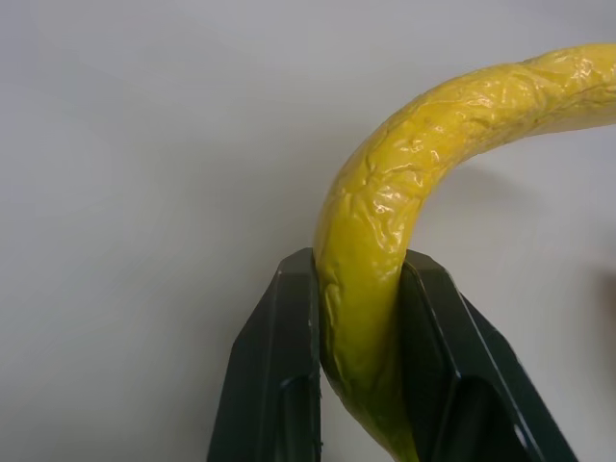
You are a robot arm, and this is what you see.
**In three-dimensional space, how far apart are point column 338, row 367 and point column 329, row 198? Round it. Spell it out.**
Three centimetres

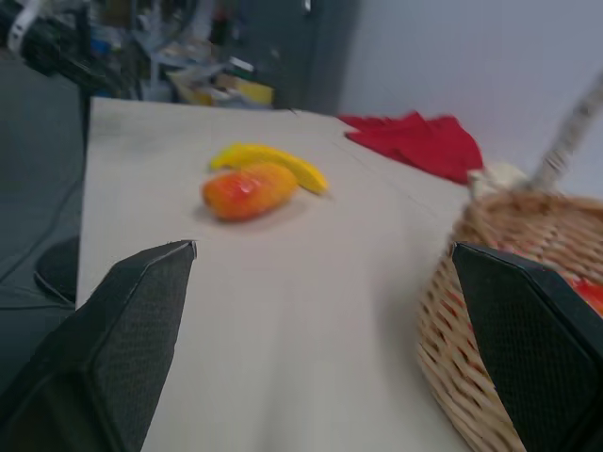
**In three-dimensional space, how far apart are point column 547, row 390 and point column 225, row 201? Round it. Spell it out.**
Twenty-nine centimetres

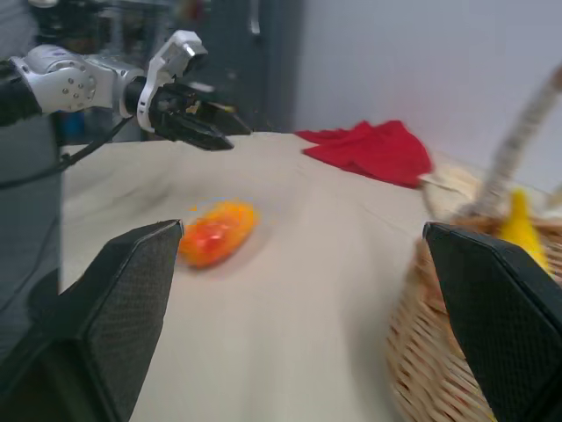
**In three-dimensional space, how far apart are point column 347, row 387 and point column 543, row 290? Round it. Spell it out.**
Twenty-two centimetres

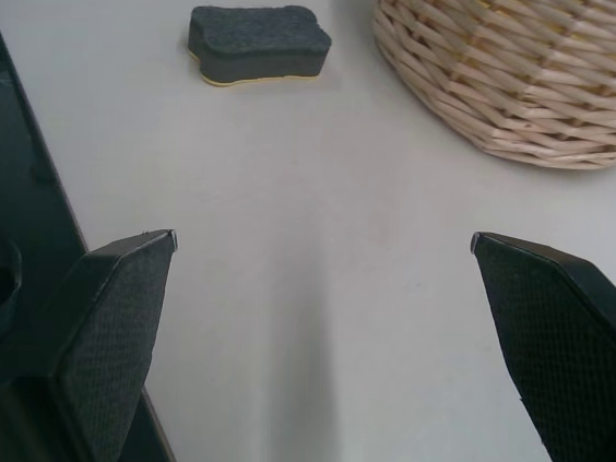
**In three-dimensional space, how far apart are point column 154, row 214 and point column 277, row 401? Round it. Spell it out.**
Nine centimetres

